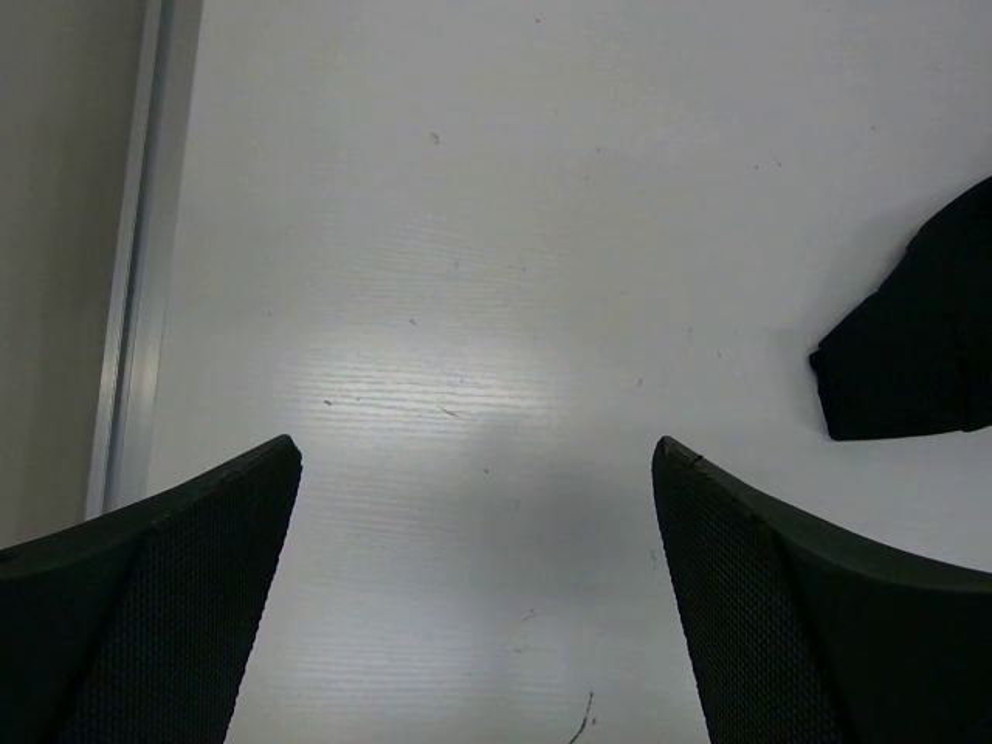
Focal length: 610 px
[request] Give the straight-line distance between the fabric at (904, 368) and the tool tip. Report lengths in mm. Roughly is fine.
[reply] 327 millimeters
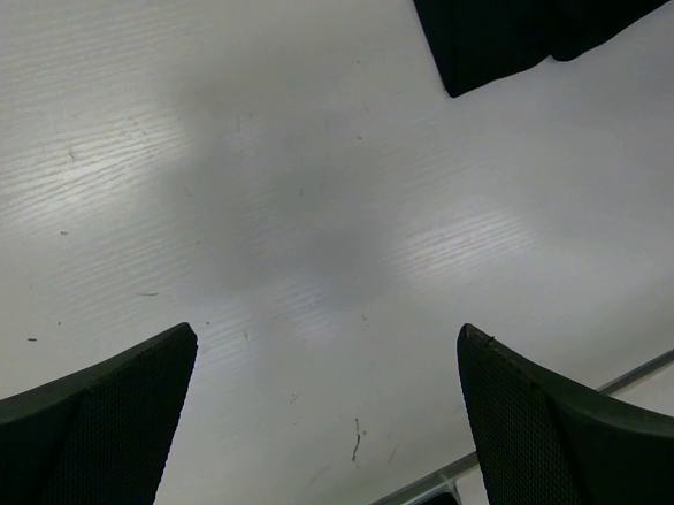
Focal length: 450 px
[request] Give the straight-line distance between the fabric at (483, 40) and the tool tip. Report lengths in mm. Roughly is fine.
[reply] 235 millimeters
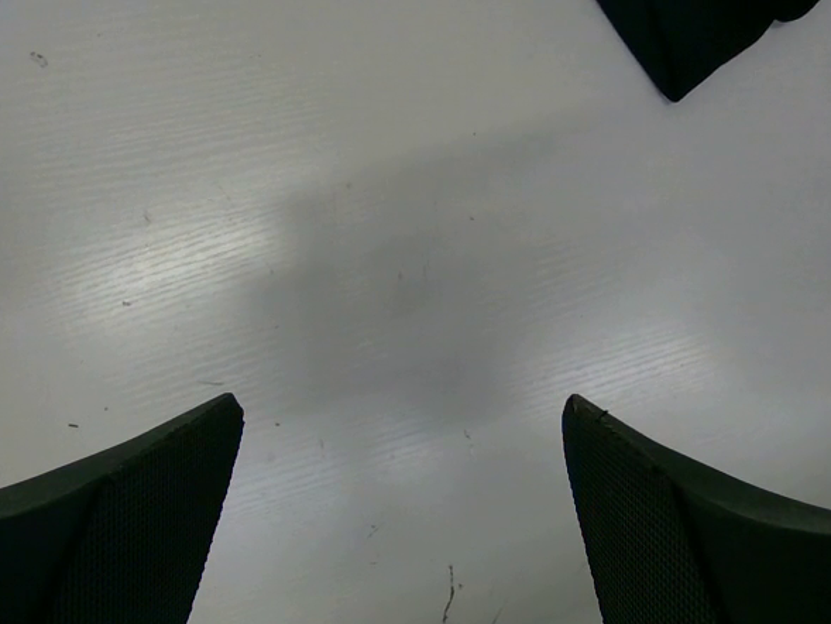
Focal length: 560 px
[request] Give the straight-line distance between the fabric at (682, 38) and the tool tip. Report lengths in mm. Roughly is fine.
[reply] 282 millimeters
